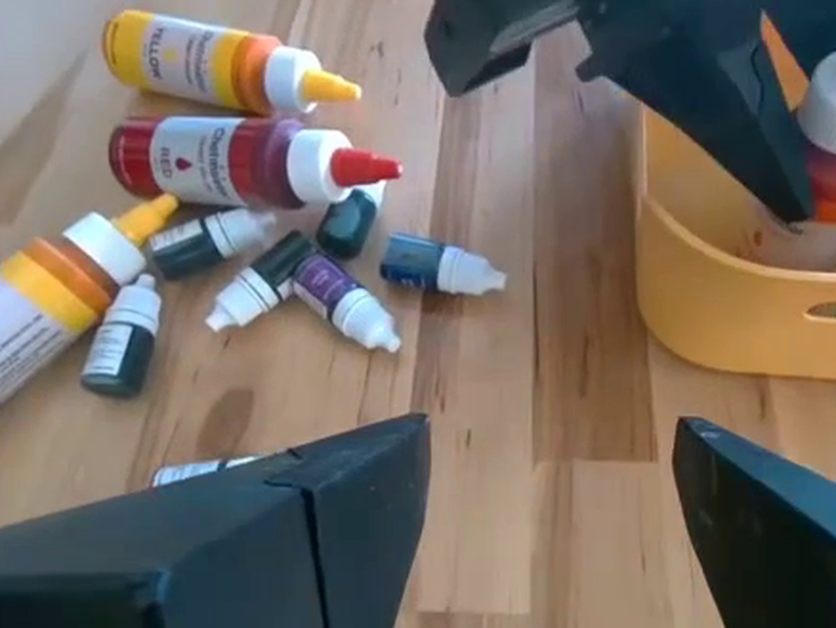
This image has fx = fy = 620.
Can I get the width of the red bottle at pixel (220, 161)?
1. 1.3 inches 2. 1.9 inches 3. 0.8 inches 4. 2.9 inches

1. 1.3 inches

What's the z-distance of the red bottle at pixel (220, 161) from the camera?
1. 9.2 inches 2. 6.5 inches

1. 9.2 inches

